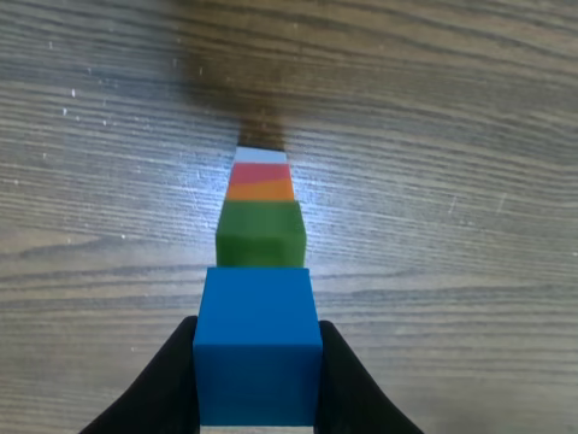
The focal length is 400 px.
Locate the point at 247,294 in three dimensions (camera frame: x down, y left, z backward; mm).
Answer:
(17, 9, -88)

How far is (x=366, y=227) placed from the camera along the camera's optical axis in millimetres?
228

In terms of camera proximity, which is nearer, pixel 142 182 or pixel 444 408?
pixel 142 182

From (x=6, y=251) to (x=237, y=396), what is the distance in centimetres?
21.3

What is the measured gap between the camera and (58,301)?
0.772ft

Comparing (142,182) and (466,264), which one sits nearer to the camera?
(142,182)

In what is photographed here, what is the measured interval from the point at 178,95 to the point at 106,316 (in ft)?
0.481

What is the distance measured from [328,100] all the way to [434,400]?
221 mm

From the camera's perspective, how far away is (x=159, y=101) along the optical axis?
0.636 ft

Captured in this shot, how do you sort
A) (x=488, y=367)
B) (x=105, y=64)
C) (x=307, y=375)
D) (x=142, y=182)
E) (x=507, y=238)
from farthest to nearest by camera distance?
(x=488, y=367) → (x=507, y=238) → (x=142, y=182) → (x=105, y=64) → (x=307, y=375)

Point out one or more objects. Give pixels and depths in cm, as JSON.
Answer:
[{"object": "blue cube", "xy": [258, 326], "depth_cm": 7.9}, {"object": "green cube", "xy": [260, 232], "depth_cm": 12.0}, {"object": "pale cube", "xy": [261, 156], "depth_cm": 19.3}, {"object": "orange cube", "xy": [261, 191], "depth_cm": 15.0}]

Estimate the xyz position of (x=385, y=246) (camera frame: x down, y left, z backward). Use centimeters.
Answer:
(1.7, -5.5, -23.3)

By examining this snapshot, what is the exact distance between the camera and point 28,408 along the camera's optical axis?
0.269m

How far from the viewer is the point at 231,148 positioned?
0.206m

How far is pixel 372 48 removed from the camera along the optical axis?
19.1cm

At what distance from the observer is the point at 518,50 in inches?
7.72

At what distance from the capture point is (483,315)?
10.08 inches

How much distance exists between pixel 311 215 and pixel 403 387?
0.480 ft
